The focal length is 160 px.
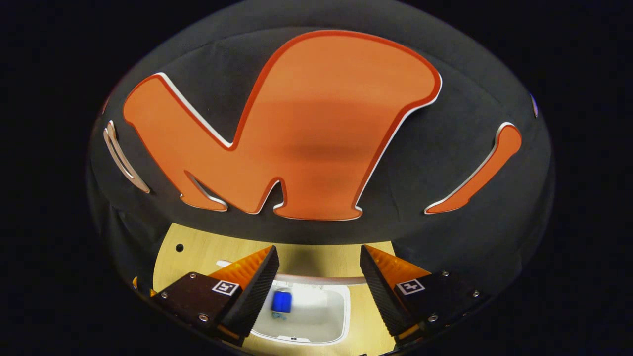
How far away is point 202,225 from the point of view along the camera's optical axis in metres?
0.347

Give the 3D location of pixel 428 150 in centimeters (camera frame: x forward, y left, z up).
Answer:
(13.9, -12.0, 3.9)

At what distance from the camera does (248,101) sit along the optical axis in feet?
0.305

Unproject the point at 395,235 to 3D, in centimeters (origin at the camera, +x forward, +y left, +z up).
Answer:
(40.1, -22.6, -17.5)

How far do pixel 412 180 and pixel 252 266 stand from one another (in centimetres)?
20.7

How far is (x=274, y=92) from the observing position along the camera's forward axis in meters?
0.090

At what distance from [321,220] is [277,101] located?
226 mm

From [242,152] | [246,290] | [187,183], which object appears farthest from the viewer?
[187,183]

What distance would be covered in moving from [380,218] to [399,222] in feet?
0.250

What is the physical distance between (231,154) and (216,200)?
129 mm

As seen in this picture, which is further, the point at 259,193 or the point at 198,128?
the point at 259,193

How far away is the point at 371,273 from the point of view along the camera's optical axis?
10.0 cm

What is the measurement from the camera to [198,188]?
18.3 cm

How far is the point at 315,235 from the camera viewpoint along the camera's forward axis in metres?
0.353

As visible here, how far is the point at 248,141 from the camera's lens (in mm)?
123

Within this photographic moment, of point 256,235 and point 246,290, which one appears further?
point 256,235

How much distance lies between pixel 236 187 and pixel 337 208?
14.4 centimetres

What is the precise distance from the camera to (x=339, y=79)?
0.084 meters

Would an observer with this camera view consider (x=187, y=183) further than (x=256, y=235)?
No

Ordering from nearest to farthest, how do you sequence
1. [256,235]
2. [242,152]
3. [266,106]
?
1. [266,106]
2. [242,152]
3. [256,235]

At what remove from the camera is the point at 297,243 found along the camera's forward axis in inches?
16.55

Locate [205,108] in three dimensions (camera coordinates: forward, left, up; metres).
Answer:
(0.090, 0.090, 0.067)
